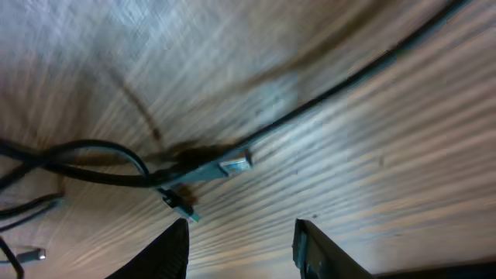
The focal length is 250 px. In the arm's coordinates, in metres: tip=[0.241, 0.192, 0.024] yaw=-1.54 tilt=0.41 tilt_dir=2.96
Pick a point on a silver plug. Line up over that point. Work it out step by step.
Silver plug: pixel (233, 165)
Spot straight below the gripper: (252, 160)
Error right in the picture: about -0.008 m
Error up in the picture: about -0.004 m
Picture right, in the arm's axes = (cos(yaw), sin(yaw)) = (cos(-1.54), sin(-1.54)) = (0.031, -1.000)
Picture up, in the arm's axes = (-sin(yaw), cos(yaw)) = (1.000, 0.031)
Move = error right * picture right + error up * picture up = -0.008 * (0.031, -1.000) + (-0.004) * (1.000, 0.031) = (-0.004, 0.008) m
New position = tip + move = (0.241, 0.192) + (-0.004, 0.008) = (0.237, 0.200) m
Distance to move = sqrt((-0.004)^2 + 0.008^2) = 0.009 m
Lined up already (within 0.02 m)? 0.009 < 0.02, so yes
